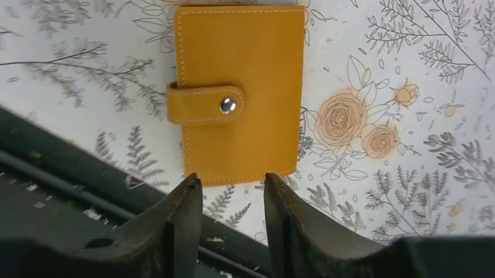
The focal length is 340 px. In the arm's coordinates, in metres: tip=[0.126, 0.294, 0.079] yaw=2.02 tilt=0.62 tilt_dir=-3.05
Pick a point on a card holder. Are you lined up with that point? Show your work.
Card holder: at (234, 90)
Going straight down, the gripper lands at: (212, 144)
Gap right in the image ≈ 0.013 m
Gap up in the image ≈ 0.031 m
Image right, in the arm's axes = (cos(yaw), sin(yaw)) = (cos(2.02), sin(2.02)) = (-0.434, 0.901)
Image up, in the arm's axes = (-sin(yaw), cos(yaw)) = (-0.901, -0.434)
Move = gap right · image right + gap up · image up = 0.013 · (-0.434, 0.901) + 0.031 · (-0.901, -0.434) = (-0.034, -0.002) m
New position = tip + move = (0.126, 0.294) + (-0.034, -0.002) = (0.092, 0.292) m
Length of the move = √((-0.034)² + (-0.002)²) = 0.034 m
Lined up (within 0.02 m)? 0.034 ≥ 0.02, so no
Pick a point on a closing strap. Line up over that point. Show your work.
Closing strap: at (207, 105)
Going straight down, the gripper lands at: (212, 144)
Gap right in the image ≈ -0.003 m
Gap up in the image ≈ 0.025 m
Image right, in the arm's axes = (cos(yaw), sin(yaw)) = (cos(2.02), sin(2.02)) = (-0.434, 0.901)
Image up, in the arm's axes = (-sin(yaw), cos(yaw)) = (-0.901, -0.434)
Move = gap right · image right + gap up · image up = -0.003 · (-0.434, 0.901) + 0.025 · (-0.901, -0.434) = (-0.021, -0.014) m
New position = tip + move = (0.126, 0.294) + (-0.021, -0.014) = (0.105, 0.280) m
Length of the move = √((-0.021)² + (-0.014)²) = 0.025 m
Lined up already (within 0.02 m)? 0.025 ≥ 0.02, so no
